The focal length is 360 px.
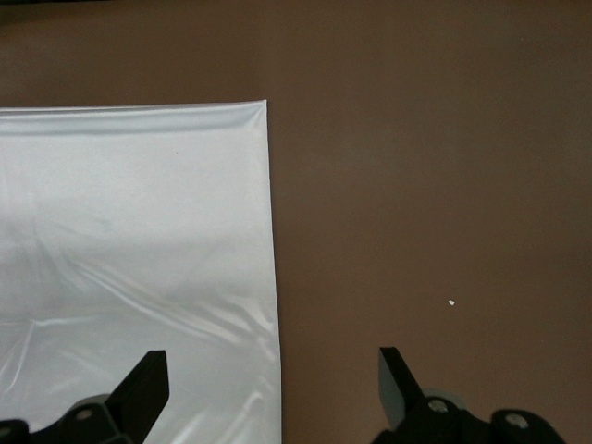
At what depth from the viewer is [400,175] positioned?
0.540 meters

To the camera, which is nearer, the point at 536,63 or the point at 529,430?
the point at 529,430

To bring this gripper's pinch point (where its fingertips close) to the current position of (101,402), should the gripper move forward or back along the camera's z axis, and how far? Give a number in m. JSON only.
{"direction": "back", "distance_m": 0.053}

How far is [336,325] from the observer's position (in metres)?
0.564

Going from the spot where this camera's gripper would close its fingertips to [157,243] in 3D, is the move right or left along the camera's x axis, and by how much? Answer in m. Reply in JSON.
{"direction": "left", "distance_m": 0.208}

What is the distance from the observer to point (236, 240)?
0.552 m

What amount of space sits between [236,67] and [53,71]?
291 millimetres

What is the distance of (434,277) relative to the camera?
54.9 cm

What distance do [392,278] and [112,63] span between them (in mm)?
550

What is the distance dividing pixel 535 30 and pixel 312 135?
1.185 feet

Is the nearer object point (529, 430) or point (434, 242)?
point (529, 430)

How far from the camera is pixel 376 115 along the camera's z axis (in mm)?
536

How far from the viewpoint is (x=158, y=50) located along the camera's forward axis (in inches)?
21.70

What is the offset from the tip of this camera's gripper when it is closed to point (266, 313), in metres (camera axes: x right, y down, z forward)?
(-0.038, 0.080, 0.395)

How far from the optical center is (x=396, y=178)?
54.1 centimetres

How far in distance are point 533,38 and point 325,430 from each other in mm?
681

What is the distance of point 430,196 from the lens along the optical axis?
540 millimetres

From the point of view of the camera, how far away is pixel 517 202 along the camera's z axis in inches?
21.11

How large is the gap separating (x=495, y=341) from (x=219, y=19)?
65.6 centimetres

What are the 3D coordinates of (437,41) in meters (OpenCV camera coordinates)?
(0.206, -0.271, 0.527)

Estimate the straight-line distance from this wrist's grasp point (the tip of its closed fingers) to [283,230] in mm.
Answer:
395

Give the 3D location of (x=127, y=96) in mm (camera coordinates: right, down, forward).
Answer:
(-266, -197, 551)

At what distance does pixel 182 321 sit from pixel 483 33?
0.629 metres

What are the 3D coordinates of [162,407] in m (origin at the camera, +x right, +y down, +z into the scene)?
(-0.055, 0.075, 0.144)

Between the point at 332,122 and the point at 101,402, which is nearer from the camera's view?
the point at 101,402
